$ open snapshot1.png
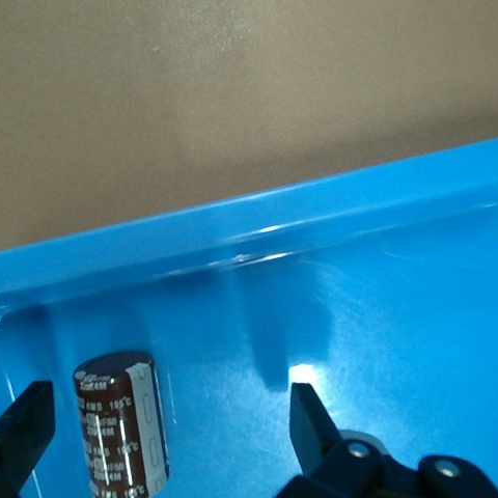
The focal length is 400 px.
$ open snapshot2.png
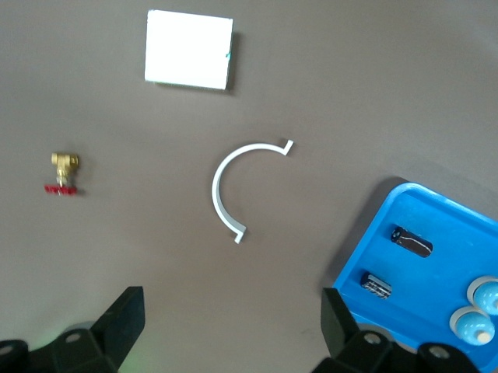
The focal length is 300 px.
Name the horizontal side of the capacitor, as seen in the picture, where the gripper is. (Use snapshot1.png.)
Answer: Right
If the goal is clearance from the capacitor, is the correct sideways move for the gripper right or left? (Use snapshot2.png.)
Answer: Left
